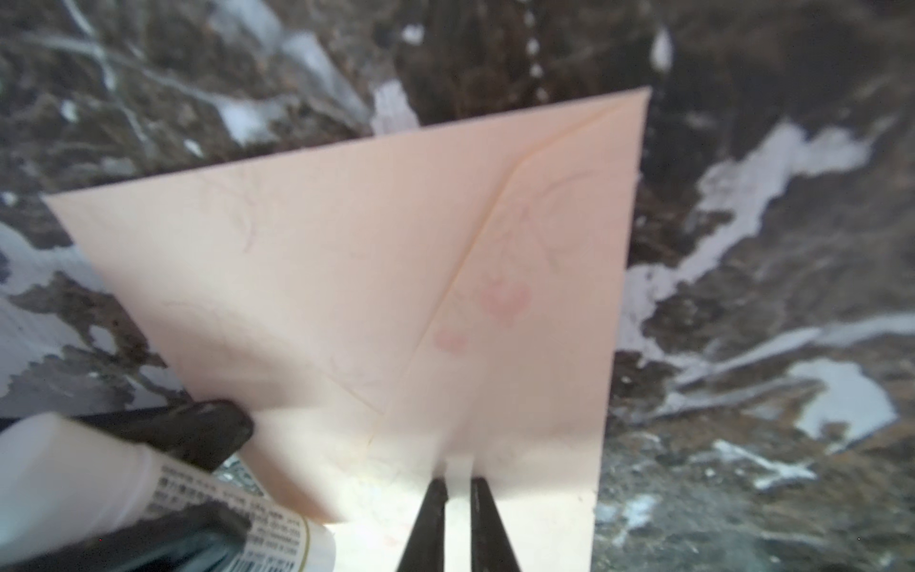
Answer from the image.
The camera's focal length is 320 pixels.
Prompt: How far do the fingertips need to slide left or right to match up with the envelope (millimetres)?
Response: Left by 13mm

Prompt: Find how much the envelope is above or below the end effector axis, per the wrist camera. Give it in millimetres.
Response: Up by 59mm

Prompt: How distant is the white glue stick from the gripper fingertips (millimetres)?
Response: About 71mm

Prompt: Say the depth of the envelope. Give it in millimetres.
Response: About 64mm

